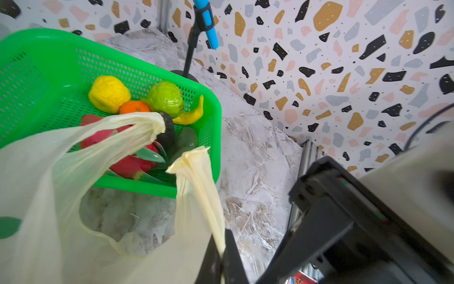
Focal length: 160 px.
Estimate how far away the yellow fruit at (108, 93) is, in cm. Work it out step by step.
Actual size: about 7.0 cm
Edge pixels: (96, 107), (120, 81)
Apparent size = sqrt((120 - 96)^2 + (107 - 81)^2) = 35 px
Distance = focal length * actual size / apparent size = 160 * 7.0 / 35 = 32.0 cm
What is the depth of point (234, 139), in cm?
49.0
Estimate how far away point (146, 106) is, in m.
0.348
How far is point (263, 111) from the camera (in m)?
0.675
